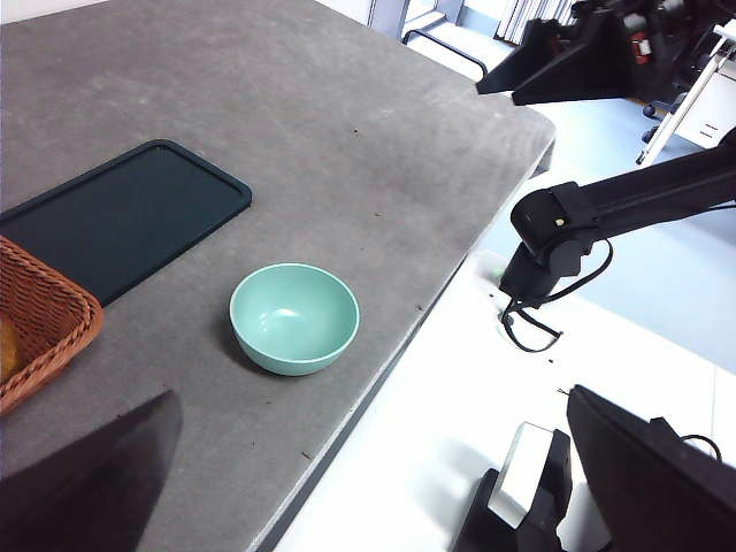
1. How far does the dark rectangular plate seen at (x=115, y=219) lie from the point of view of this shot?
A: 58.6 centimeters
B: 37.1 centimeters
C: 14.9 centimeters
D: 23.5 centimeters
A
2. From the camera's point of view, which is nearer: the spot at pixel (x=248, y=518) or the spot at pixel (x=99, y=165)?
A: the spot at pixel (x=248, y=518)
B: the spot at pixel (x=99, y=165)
A
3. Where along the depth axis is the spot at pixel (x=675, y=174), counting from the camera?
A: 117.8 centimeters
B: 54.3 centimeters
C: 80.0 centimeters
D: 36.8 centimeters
B
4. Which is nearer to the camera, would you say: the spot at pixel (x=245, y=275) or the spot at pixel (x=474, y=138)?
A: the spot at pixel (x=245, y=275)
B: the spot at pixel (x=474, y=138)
A
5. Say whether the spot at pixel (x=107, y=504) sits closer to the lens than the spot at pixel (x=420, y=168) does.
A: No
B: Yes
B
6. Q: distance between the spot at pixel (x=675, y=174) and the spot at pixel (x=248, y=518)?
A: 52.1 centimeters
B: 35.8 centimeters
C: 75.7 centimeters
A
